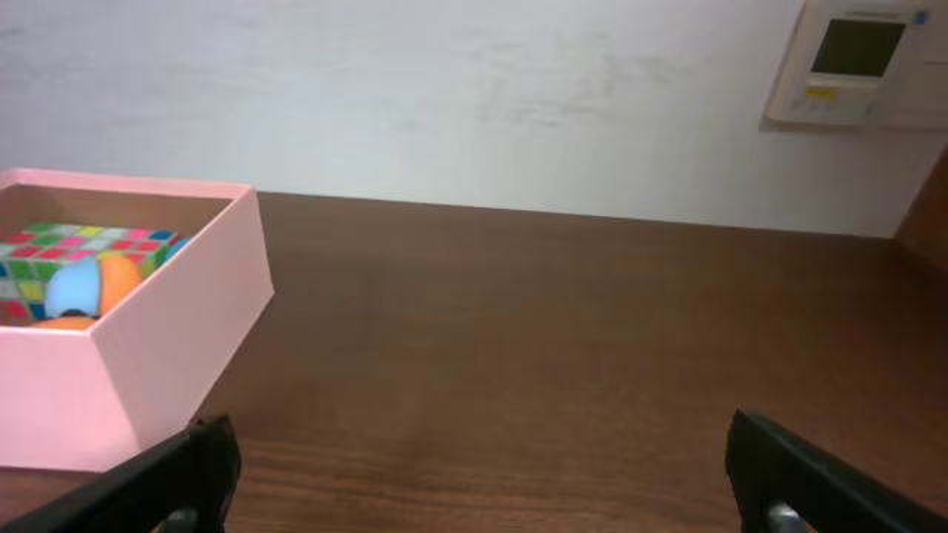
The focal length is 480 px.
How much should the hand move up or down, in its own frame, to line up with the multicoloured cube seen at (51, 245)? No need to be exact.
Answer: down: 0.06 m
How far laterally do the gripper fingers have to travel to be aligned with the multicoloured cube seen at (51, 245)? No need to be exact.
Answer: left: 0.32 m
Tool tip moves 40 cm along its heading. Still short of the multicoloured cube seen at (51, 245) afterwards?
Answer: no
